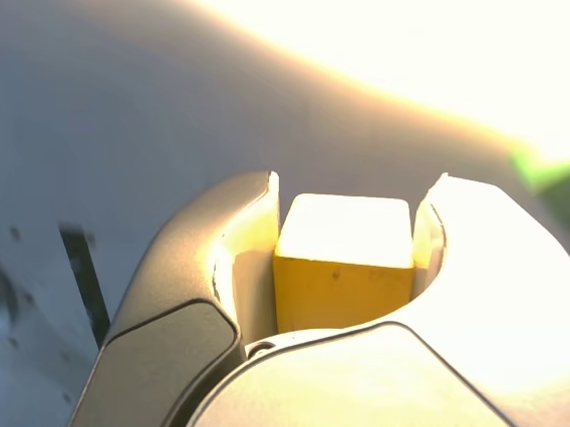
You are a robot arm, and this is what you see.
Camera-to-spot at pixel (463, 39) range, in mm? The spot at pixel (463, 39) sits about 190 millimeters away.
Camera-to-spot at pixel (319, 120) range, in mm? The spot at pixel (319, 120) sits about 220 millimeters away.
Camera-to-spot at pixel (334, 40) range, in mm? The spot at pixel (334, 40) sits about 199 millimeters away.
Camera-to-spot at pixel (495, 73) range, in mm? The spot at pixel (495, 73) sits about 195 millimeters away.
Camera-to-spot at pixel (135, 241) range, in mm? The spot at pixel (135, 241) sits about 281 millimeters away.
Camera-to-spot at pixel (521, 135) range, in mm? The spot at pixel (521, 135) sits about 207 millimeters away.
